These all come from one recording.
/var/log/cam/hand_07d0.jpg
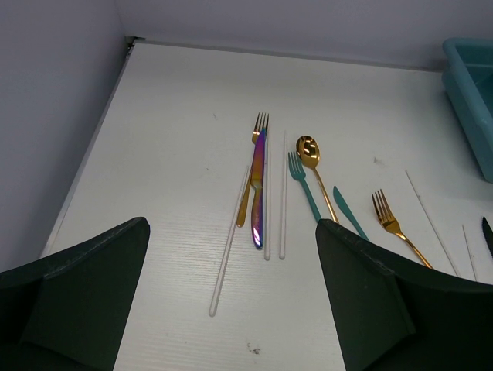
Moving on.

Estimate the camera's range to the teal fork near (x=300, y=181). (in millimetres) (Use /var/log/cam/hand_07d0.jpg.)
477 millimetres
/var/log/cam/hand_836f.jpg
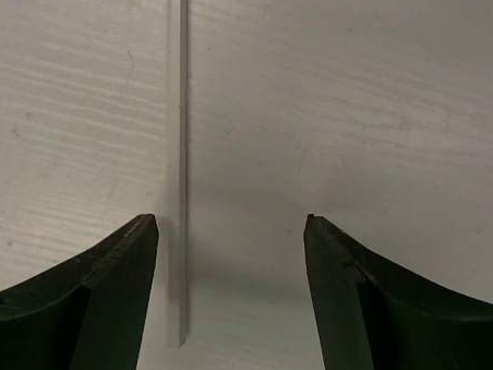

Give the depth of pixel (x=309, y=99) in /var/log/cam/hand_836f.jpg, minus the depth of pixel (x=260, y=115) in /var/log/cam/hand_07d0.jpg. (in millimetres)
-399 millimetres
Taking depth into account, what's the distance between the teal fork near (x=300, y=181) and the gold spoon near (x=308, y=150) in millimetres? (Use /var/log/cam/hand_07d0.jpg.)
53 millimetres
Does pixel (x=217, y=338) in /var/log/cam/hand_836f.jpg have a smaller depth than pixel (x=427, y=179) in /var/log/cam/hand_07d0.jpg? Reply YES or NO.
YES
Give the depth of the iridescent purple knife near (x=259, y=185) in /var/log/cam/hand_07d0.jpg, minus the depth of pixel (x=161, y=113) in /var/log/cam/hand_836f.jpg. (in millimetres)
319 millimetres
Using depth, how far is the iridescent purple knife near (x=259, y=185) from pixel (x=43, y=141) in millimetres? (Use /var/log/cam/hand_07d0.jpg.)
314 millimetres
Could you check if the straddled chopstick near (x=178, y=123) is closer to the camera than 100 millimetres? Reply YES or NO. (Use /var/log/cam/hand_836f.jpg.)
NO
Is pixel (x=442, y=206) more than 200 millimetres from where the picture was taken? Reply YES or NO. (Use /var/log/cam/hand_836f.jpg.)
NO
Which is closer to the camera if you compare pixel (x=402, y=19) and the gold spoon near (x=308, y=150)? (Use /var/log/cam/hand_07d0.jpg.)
the gold spoon near (x=308, y=150)
